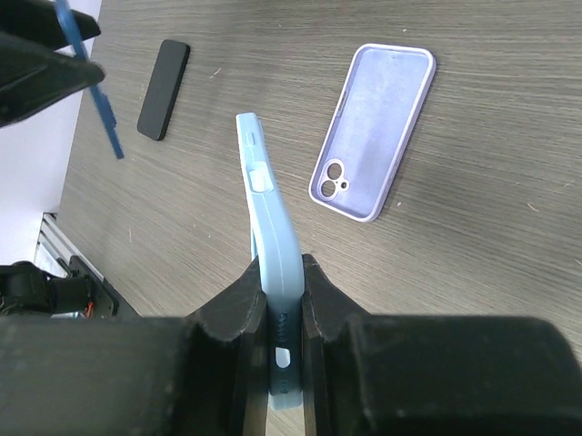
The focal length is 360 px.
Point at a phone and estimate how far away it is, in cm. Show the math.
Location: (173, 56)
Edges: (148, 137), (177, 42)
Size in pixels = √((177 − 148)² + (137 − 42)²) = 99 px
True size ≈ 14.5 cm
Depth = focal length × true size / size in pixels = 360 × 14.5 / 99 = 52.7 cm
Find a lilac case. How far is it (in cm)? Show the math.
Location: (388, 79)
Edges: (337, 211), (401, 46)
Size in pixels = √((401 − 337)² + (211 − 46)²) = 177 px
True size ≈ 15.2 cm
Depth = focal length × true size / size in pixels = 360 × 15.2 / 177 = 30.9 cm
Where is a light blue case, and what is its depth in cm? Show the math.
Location: (274, 238)
Edges: (259, 261), (301, 256)
Size in pixels = √((301 − 259)² + (261 − 256)²) = 42 px
True size ≈ 1.1 cm
Depth = focal length × true size / size in pixels = 360 × 1.1 / 42 = 9.4 cm
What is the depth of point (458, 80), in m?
0.278
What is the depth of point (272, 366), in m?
0.104
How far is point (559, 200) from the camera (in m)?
0.234
